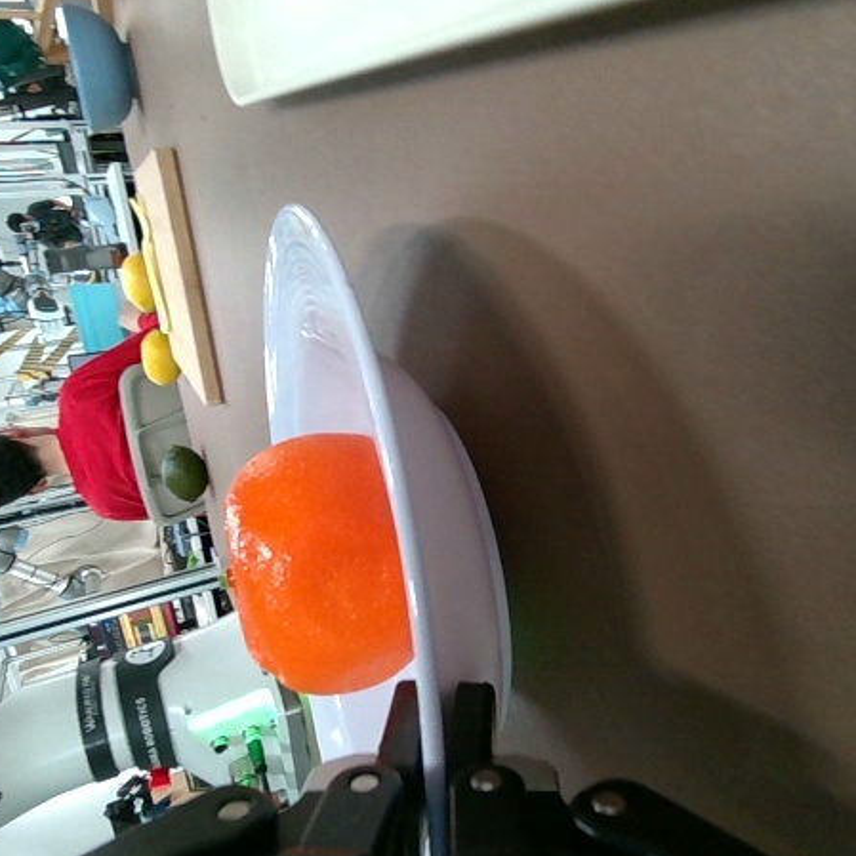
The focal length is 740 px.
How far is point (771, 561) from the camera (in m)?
0.12
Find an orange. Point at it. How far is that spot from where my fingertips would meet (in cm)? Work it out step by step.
Where the fingertips would meet: at (446, 719), depth ≈ 16.4 cm
Orange: at (319, 586), depth ≈ 17.7 cm
Forward = object depth - fingertip depth = 17.7 - 16.4 = 1.3 cm
Right of the fingertips ≈ -3.1 cm
Down from the fingertips ≈ -2.7 cm
Distance = sqrt(forward^2 + right^2 + down^2) = sqrt(1.3^2 + (-3.1)^2 + (-2.7)^2) = 4.3 cm
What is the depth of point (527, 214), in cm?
16.0
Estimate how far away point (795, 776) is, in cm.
12.2
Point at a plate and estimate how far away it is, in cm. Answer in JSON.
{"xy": [326, 380], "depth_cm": 24.6}
